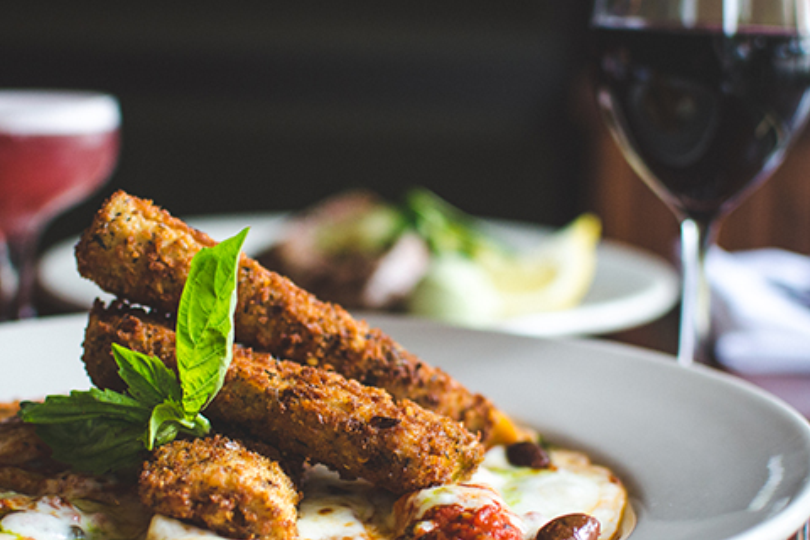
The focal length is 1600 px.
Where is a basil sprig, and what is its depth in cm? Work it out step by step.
Location: (151, 380)
Opposite edges: (70, 464), (247, 228)
Apparent size = √((247 − 70)² + (464 − 228)²) = 295 px
Actual size ≈ 7.1 cm
Depth = focal length × actual size / apparent size = 1600 × 7.1 / 295 = 38.5 cm
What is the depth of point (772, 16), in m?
0.480
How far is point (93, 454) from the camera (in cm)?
38.6
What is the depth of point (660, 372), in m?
0.471
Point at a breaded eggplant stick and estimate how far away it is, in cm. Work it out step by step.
Location: (272, 313)
Opposite edges: (90, 228), (525, 434)
Apparent size = √((525 − 90)² + (434 − 228)²) = 481 px
Actual size ≈ 12.6 cm
Depth = focal length × actual size / apparent size = 1600 × 12.6 / 481 = 41.9 cm
